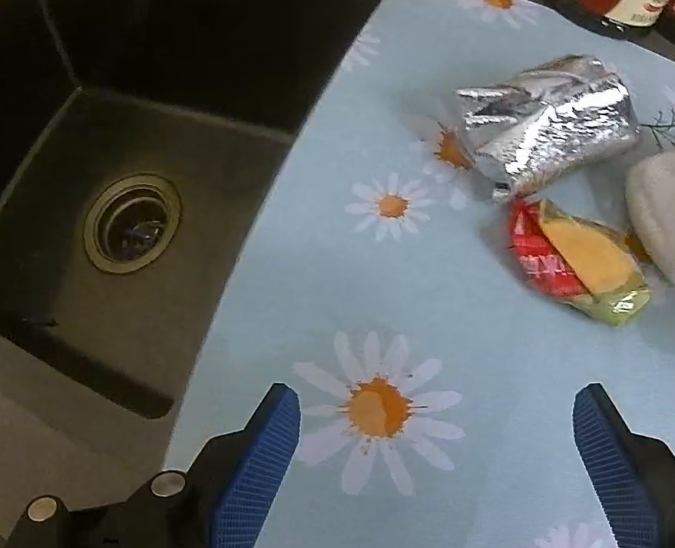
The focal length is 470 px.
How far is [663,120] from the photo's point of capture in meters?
0.247

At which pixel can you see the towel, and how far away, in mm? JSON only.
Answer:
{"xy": [668, 197], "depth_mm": 181}

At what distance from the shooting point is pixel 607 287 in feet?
0.575

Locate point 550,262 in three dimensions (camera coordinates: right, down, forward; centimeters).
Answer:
(8.9, -0.5, 18.6)

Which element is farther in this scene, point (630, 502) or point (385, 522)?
point (385, 522)

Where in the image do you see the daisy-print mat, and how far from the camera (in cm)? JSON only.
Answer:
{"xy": [438, 526], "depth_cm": 15.9}

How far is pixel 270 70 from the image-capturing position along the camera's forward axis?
40.0 cm

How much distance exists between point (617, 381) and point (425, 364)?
88 millimetres

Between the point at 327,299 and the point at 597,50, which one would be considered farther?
the point at 597,50

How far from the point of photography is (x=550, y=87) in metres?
0.176

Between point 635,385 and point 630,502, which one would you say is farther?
point 635,385

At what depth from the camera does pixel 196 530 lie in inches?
2.85

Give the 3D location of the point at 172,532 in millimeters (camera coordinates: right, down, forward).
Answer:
(-31, 43, 70)

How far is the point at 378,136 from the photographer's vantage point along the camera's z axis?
233mm

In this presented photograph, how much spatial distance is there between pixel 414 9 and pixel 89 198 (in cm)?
37.3

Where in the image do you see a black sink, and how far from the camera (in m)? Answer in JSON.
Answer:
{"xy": [54, 128], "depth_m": 0.488}

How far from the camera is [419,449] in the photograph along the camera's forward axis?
172 mm

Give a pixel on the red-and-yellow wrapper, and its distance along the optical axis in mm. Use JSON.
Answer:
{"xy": [571, 257], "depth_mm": 183}

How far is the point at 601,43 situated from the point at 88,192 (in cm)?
50.0

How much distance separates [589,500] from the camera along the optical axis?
0.159 meters

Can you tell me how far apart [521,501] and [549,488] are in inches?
0.52
